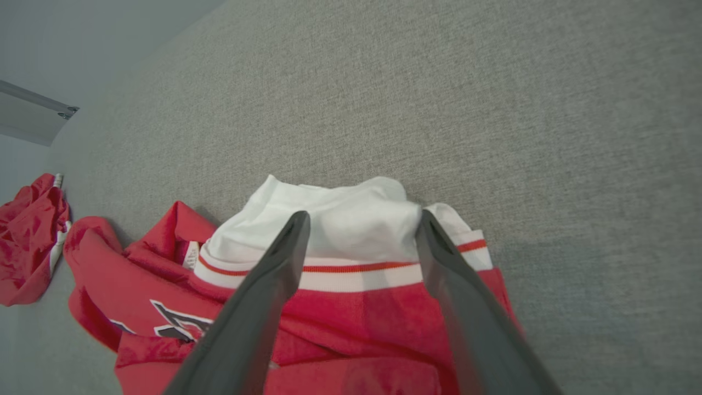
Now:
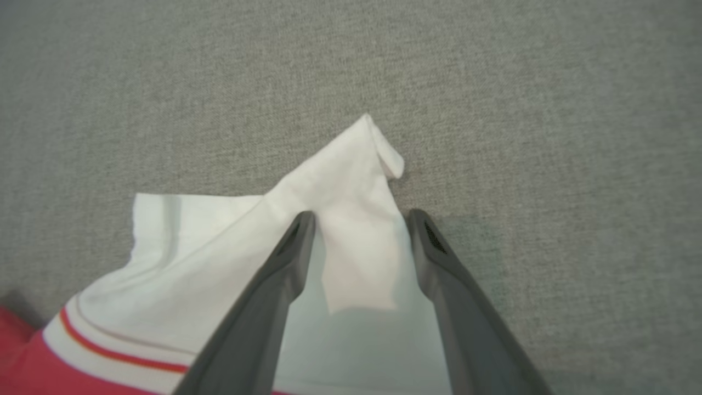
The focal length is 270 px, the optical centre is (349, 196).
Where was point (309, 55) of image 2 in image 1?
[386, 24]
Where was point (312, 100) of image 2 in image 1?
[391, 53]
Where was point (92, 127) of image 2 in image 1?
[245, 99]
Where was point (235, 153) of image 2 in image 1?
[340, 97]
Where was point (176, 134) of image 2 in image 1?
[300, 93]
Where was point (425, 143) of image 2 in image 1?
[476, 64]
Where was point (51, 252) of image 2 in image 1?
[224, 178]
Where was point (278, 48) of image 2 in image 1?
[364, 25]
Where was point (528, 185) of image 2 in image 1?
[560, 79]
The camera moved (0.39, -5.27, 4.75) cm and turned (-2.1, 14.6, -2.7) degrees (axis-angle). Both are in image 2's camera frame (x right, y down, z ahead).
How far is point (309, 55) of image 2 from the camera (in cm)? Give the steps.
Same point in image 1: (386, 24)
Lens distortion: small
Corrected for the turn = (386, 24) rotated by (2.1, -14.6, 2.7) degrees = (325, 11)
Disparity in y = 11 - 55 = -44 px
Pixels from centre = 11 - 196 = -185 px
Depth = (focal length * move down - pixels from centre * move ahead) / disparity = (270 * (-5.27) - (-185) * 4.75) / (-44) = (-1422.9 - (-878.75)) / (-44) = -544.15 / (-44) = 12.4 cm
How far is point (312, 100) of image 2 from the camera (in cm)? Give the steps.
Same point in image 1: (391, 53)
Lens distortion: small
Corrected for the turn = (391, 53) rotated by (2.1, -14.6, 2.7) degrees = (329, 42)
Disparity in y = 42 - 100 = -58 px
Pixels from centre = 42 - 196 = -154 px
Depth = (focal length * move down - pixels from centre * move ahead) / disparity = (270 * (-5.27) - (-154) * 4.75) / (-58) = (-1422.9 - (-731.5)) / (-58) = -691.4 / (-58) = 11.9 cm
